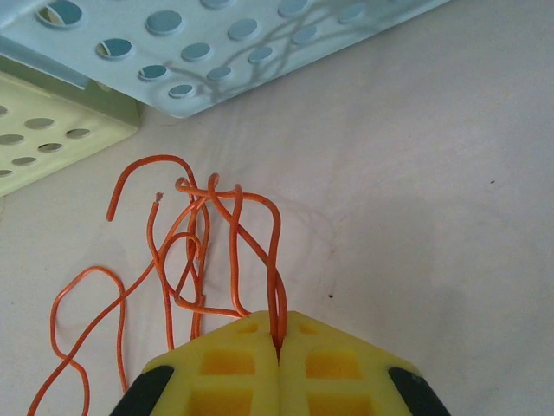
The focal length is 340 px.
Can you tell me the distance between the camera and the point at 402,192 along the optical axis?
0.375ft

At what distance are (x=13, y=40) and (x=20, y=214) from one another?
0.419ft

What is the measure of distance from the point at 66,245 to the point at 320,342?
13.6 centimetres

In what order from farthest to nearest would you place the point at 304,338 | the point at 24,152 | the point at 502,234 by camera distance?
1. the point at 24,152
2. the point at 502,234
3. the point at 304,338

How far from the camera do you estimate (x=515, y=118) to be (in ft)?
0.346

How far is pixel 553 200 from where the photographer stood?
3.99 inches

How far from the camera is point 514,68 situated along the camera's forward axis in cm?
10.6

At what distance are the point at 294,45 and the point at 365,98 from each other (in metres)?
0.032

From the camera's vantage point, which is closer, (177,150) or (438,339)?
(438,339)

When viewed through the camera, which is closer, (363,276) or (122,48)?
(122,48)

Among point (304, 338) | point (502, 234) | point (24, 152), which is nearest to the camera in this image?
point (304, 338)

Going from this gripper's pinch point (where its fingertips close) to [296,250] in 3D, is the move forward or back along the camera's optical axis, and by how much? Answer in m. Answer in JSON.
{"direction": "forward", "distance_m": 0.030}

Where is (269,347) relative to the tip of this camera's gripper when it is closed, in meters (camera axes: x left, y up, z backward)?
(0.003, 0.004, 0.022)

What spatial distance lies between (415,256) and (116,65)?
0.106 metres

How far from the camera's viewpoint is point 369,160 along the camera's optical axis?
11.8cm

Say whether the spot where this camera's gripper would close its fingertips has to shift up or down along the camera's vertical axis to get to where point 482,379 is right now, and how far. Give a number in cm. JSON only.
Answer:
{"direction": "down", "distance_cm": 1.9}

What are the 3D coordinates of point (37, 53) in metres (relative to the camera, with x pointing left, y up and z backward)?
(0.054, 0.035, -0.076)

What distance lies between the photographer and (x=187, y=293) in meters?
0.136

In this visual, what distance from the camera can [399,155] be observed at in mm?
115

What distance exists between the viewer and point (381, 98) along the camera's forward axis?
118mm

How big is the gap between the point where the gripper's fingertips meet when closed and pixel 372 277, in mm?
40

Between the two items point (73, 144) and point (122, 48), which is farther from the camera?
point (73, 144)

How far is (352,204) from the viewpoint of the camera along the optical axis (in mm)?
119

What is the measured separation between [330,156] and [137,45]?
2.76 inches

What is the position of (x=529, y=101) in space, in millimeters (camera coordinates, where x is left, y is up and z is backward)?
(-79, 33, -105)

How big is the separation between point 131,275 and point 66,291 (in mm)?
37

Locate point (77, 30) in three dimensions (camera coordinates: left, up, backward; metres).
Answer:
(0.042, 0.038, -0.072)
